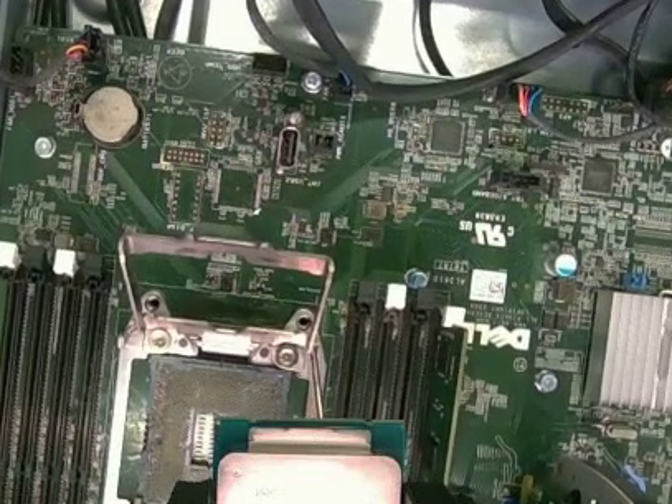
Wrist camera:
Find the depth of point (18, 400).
~9.1 inches
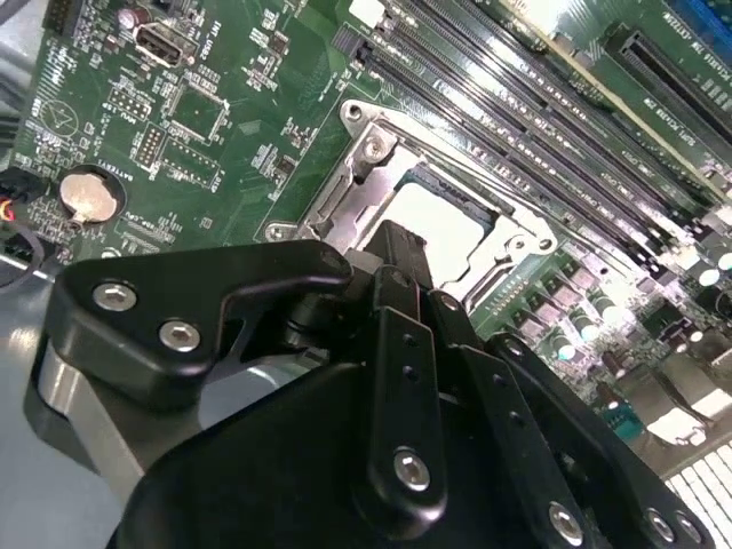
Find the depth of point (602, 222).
~7.1 inches
